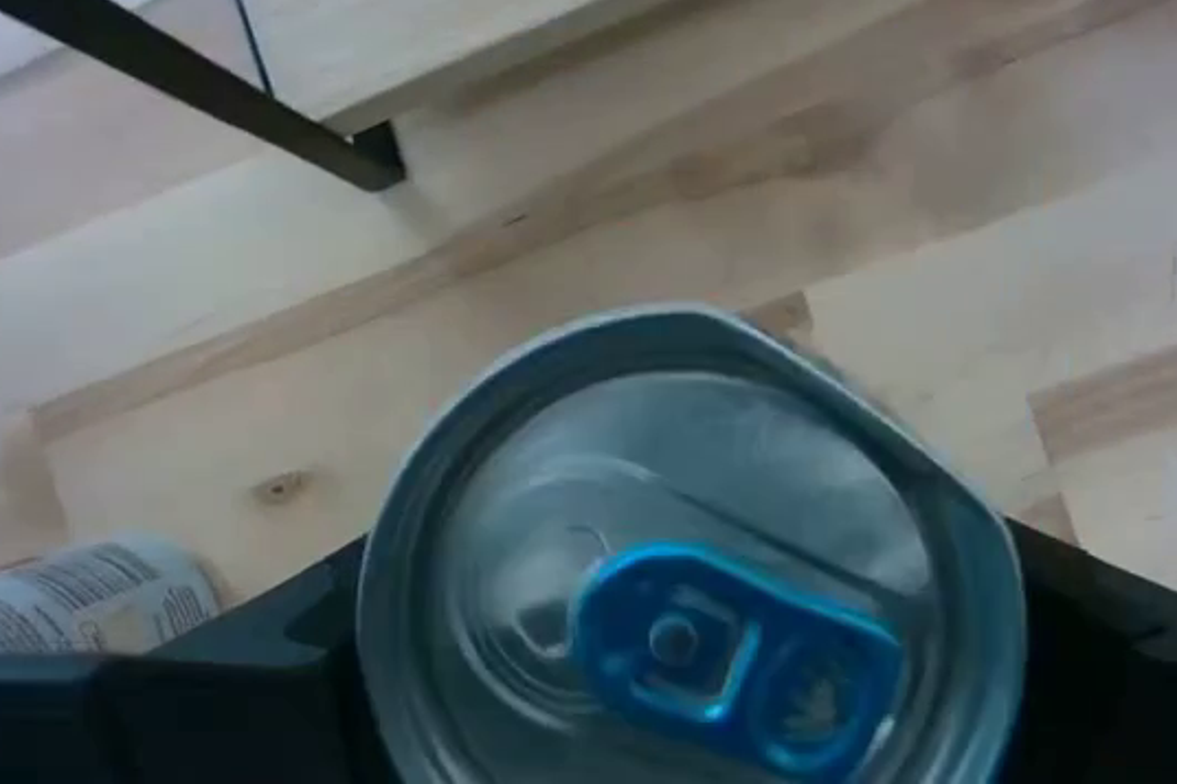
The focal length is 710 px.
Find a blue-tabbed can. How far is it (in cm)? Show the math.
Location: (690, 598)
Opposite edges: (370, 545), (1009, 545)
Span in pixels = 1009 - 370 = 639 px
Actual span: about 6.1 cm
Depth = focal length * actual span / span in pixels = 710 * 6.1 / 639 = 6.8 cm
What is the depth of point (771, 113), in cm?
18.3
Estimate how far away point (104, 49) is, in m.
0.104
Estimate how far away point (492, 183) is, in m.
0.192
